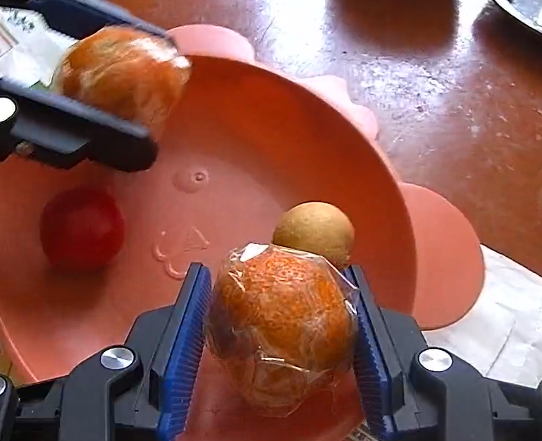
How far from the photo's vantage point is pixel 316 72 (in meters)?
0.201

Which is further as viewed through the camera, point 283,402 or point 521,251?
point 521,251

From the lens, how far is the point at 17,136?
0.332 feet

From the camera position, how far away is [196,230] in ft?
0.499

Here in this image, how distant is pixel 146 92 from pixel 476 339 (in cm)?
13.4

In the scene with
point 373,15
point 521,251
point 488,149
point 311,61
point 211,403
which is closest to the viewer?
point 211,403

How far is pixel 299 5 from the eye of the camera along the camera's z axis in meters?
0.231

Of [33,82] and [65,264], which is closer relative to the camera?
[65,264]

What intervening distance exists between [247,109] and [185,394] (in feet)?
0.371

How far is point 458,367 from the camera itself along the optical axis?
0.252 feet

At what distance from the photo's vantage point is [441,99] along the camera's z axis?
19.4 cm

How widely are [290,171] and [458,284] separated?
0.073 metres

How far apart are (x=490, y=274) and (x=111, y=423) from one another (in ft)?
0.441

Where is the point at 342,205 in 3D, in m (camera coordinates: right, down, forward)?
(0.024, -0.005, 0.145)

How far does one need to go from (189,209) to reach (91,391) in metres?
0.093

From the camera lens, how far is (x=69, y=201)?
0.128 m

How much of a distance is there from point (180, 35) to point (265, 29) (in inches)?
2.51

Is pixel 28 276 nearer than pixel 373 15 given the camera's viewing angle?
Yes

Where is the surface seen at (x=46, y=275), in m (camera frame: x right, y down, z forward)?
(-0.078, 0.021, 0.136)

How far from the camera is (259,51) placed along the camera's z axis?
0.684 ft

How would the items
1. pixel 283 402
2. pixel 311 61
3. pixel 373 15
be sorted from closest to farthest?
pixel 283 402 → pixel 311 61 → pixel 373 15

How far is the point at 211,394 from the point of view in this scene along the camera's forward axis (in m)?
0.120

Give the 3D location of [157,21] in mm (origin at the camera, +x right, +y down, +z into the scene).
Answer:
(-65, -112, 221)
